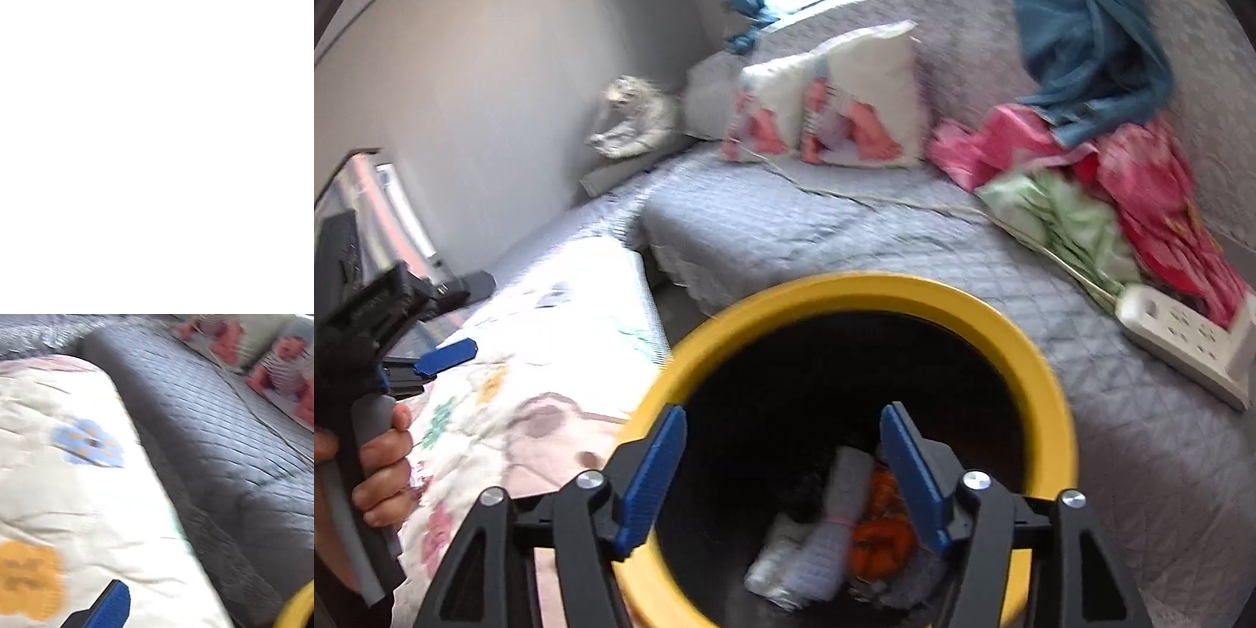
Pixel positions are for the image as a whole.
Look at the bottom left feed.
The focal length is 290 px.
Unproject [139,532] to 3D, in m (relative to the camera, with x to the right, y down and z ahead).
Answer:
(-0.015, 0.048, 0.227)

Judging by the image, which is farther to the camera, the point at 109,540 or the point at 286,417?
the point at 286,417

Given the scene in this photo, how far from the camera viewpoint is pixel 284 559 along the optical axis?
432 millimetres

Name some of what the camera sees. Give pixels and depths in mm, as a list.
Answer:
- floral quilt (10,488): 228 mm

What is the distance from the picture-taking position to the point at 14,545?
0.625ft

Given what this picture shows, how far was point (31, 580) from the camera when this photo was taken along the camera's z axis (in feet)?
0.570

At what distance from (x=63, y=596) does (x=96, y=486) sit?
104 mm

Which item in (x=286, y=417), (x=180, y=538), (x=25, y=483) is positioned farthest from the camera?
(x=286, y=417)

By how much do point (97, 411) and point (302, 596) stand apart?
0.308 meters

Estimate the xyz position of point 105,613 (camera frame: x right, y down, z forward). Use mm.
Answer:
(-22, 51, 97)

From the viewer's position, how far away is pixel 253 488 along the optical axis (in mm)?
506

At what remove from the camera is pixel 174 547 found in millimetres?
242

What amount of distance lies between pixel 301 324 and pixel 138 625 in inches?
40.56

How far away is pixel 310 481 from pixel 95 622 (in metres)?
0.577

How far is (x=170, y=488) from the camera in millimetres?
627

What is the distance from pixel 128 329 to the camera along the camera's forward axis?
1.089 meters

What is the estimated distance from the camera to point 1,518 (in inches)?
8.09

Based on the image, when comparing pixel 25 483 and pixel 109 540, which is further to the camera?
pixel 25 483
